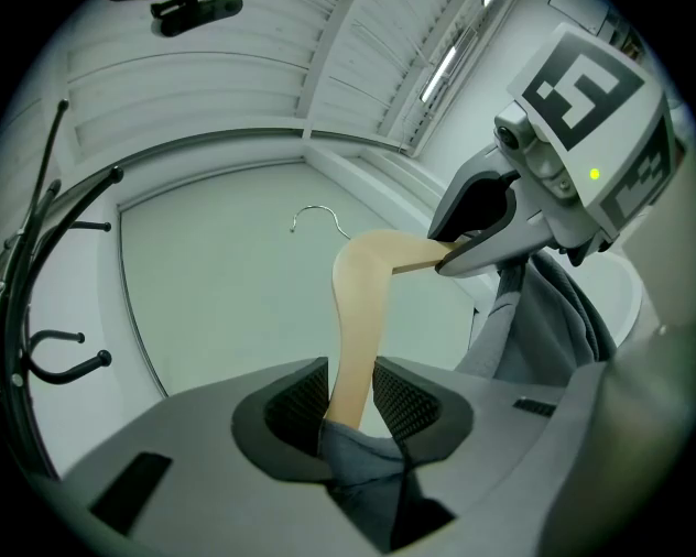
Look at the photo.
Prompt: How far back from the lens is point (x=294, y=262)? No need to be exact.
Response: Roughly 30 in.

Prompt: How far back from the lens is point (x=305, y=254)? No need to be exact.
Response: Roughly 32 in.

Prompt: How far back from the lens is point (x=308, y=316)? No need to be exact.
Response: Roughly 25 in.

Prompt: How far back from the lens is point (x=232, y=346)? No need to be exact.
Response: Roughly 19 in.

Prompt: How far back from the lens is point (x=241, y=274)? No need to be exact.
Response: Roughly 25 in.

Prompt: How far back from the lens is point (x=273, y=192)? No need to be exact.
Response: Roughly 39 in.

